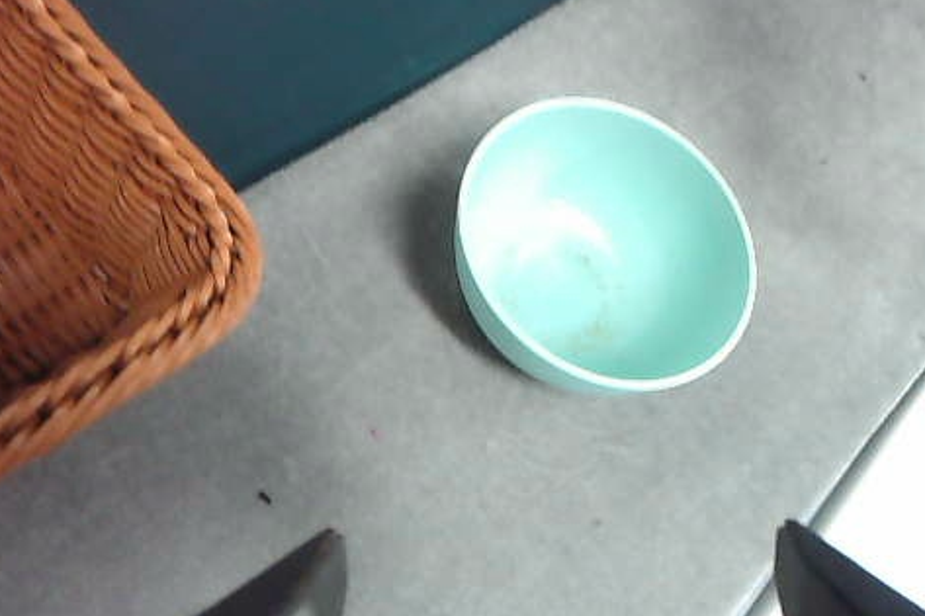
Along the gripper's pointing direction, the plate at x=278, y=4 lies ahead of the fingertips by 29.2 cm.
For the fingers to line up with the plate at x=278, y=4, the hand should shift 12.0 cm left.
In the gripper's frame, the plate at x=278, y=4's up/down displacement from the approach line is 7.1 cm up.
